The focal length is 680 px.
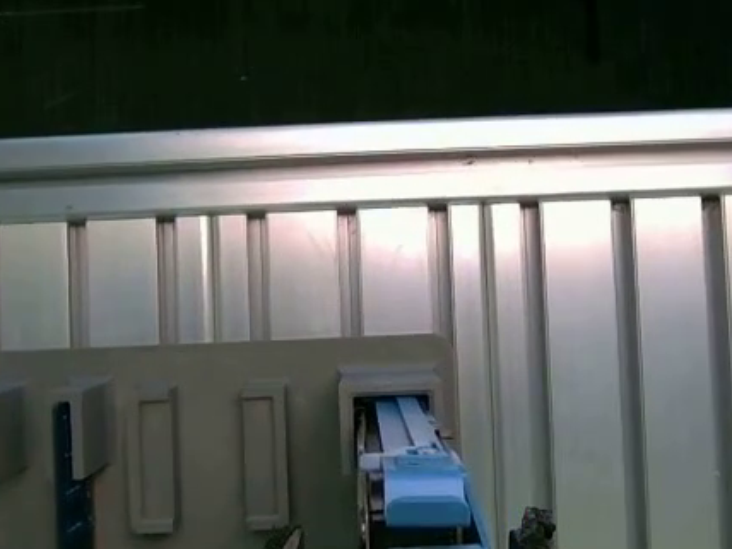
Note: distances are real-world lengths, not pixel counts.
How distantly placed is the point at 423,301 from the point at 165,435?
0.398 feet

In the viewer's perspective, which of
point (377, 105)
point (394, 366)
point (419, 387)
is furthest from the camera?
point (377, 105)

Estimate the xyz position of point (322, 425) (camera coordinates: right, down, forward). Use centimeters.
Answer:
(-1.8, 6.3, 28.6)

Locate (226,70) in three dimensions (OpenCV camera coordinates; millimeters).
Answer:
(-220, -321, 1063)

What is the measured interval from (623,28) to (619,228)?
90.8 centimetres

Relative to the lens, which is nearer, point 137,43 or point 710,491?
point 710,491

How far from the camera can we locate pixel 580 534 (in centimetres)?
29.2

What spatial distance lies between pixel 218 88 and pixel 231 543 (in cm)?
89.3

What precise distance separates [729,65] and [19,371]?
1135mm

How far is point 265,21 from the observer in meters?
1.067

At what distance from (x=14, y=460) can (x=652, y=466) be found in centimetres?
26.9

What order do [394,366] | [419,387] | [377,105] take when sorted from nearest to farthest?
[419,387], [394,366], [377,105]

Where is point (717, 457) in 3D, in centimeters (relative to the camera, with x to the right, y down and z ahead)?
(15.2, 7.9, 29.3)

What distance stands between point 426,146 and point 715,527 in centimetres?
20.7

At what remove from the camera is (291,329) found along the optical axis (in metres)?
0.294

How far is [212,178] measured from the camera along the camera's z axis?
0.971 ft

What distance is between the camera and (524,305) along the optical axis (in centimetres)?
29.5

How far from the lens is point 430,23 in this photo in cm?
106.6

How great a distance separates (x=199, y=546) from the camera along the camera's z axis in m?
0.285

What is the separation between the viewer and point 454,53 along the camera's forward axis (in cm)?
106.4

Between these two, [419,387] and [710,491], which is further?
[710,491]

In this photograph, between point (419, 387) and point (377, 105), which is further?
point (377, 105)

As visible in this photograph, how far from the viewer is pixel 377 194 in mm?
296
